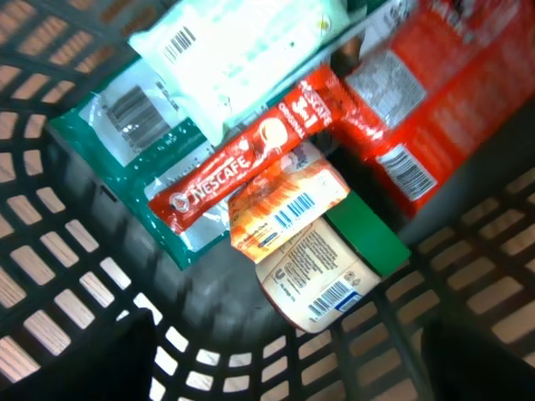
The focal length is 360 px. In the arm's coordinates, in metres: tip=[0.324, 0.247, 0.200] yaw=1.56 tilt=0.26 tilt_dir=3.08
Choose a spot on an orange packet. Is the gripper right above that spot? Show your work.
Orange packet: pixel (300, 187)
Spot straight below the gripper: (282, 220)
Error right in the image ~ 0.010 m
Error up in the image ~ 0.019 m
Image right, in the arm's axes = (cos(yaw), sin(yaw)) = (cos(1.56), sin(1.56)) = (0.011, 1.000)
Image up, in the arm's axes = (-sin(yaw), cos(yaw)) = (-1.000, 0.011)
Move = error right * image right + error up * image up = 0.010 * (0.011, 1.000) + 0.019 * (-1.000, 0.011) = (-0.019, 0.010) m
Goal = tip + move = (0.324, 0.247) + (-0.019, 0.010) = (0.305, 0.257) m
Length of the move = sqrt((-0.019)**2 + 0.010**2) = 0.021 m
Lined up (within 0.02 m)? 0.021 >= 0.02, so no
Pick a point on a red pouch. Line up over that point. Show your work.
Red pouch: pixel (318, 101)
Spot straight below the gripper: (282, 220)
Error right in the image ~ 0.021 m
Error up in the image ~ 0.068 m
Image right, in the arm's axes = (cos(yaw), sin(yaw)) = (cos(1.56), sin(1.56)) = (0.011, 1.000)
Image up, in the arm's axes = (-sin(yaw), cos(yaw)) = (-1.000, 0.011)
Move = error right * image right + error up * image up = 0.021 * (0.011, 1.000) + 0.068 * (-1.000, 0.011) = (-0.068, 0.022) m
Goal = tip + move = (0.324, 0.247) + (-0.068, 0.022) = (0.256, 0.269) m
Length of the move = sqrt((-0.068)**2 + 0.022**2) = 0.071 m
Already lined up (within 0.02 m)? 0.071 >= 0.02, so no
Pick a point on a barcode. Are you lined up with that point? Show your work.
Barcode: pixel (411, 177)
Spot straight below the gripper: (282, 220)
Error right in the image ~ 0.085 m
Error up in the image ~ 0.021 m
Image right, in the arm's axes = (cos(yaw), sin(yaw)) = (cos(1.56), sin(1.56)) = (0.011, 1.000)
Image up, in the arm's axes = (-sin(yaw), cos(yaw)) = (-1.000, 0.011)
Move = error right * image right + error up * image up = 0.085 * (0.011, 1.000) + 0.021 * (-1.000, 0.011) = (-0.020, 0.085) m
Goal = tip + move = (0.324, 0.247) + (-0.020, 0.085) = (0.304, 0.332) m
Length of the move = sqrt((-0.020)**2 + 0.085**2) = 0.087 m
Lined up (within 0.02 m)? 0.087 >= 0.02, so no
